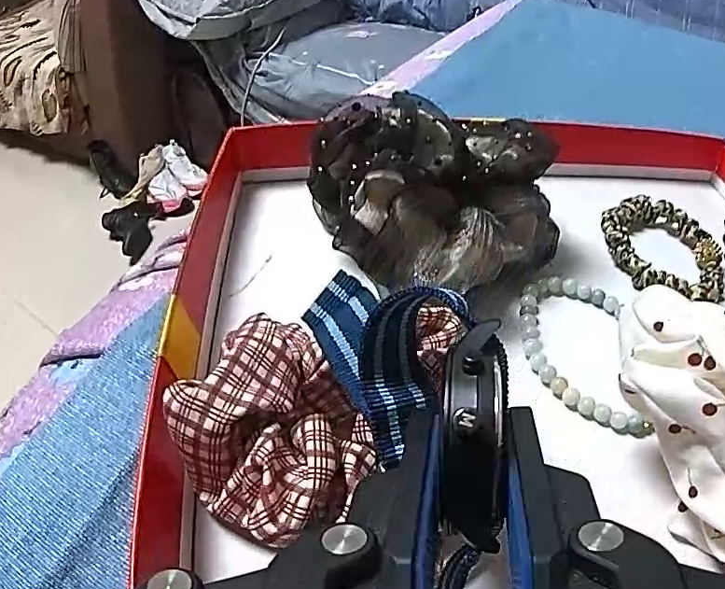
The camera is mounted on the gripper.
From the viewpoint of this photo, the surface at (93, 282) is 1.470 m away.
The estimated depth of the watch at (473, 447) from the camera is 0.106 m.
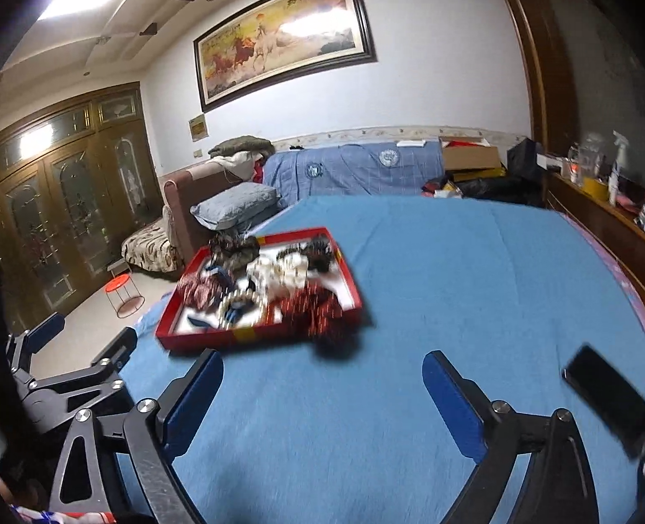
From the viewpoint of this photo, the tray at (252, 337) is 0.278 m away.
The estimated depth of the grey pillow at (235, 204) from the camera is 1.725 m.
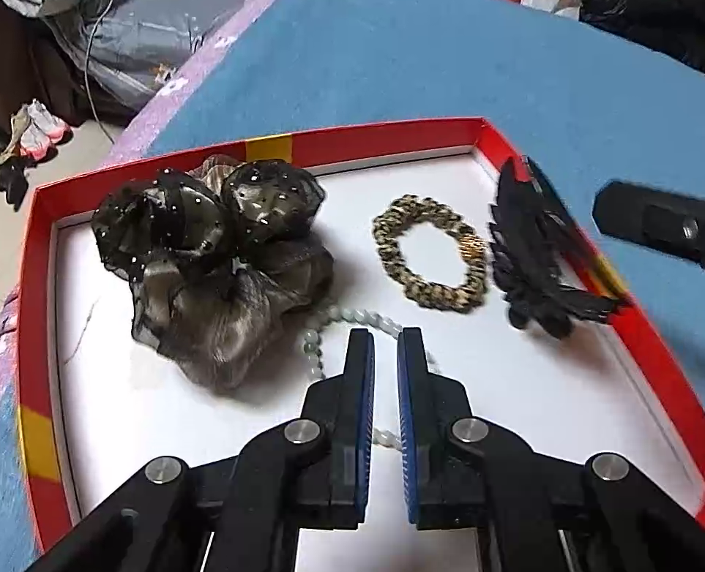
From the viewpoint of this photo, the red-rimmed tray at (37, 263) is 0.171 m away.
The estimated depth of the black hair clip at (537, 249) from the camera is 0.191 m.
